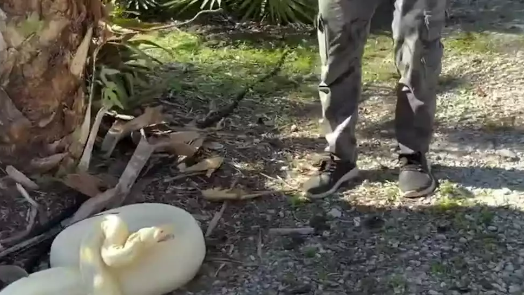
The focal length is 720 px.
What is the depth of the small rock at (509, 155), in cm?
319.7
